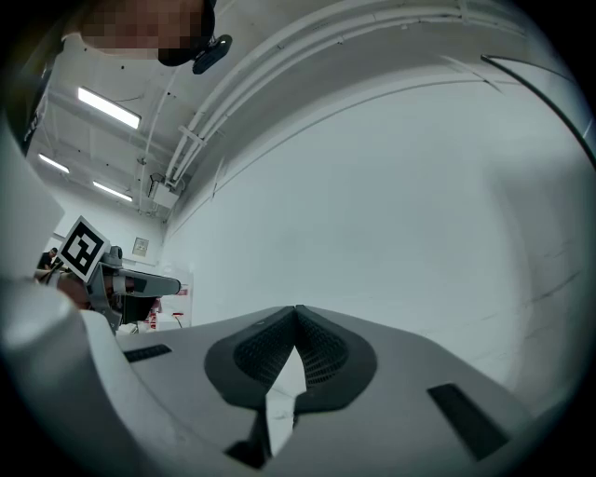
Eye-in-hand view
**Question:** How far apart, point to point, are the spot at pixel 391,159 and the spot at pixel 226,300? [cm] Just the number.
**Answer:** 106.2

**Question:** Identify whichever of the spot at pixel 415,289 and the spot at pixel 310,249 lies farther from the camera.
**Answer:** spot at pixel 310,249

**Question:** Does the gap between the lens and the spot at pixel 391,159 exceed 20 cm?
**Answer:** yes

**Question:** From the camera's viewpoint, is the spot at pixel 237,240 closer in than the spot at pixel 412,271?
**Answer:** no

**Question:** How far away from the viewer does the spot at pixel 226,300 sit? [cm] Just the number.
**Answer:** 73.3

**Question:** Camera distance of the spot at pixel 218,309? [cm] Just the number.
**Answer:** 75.9

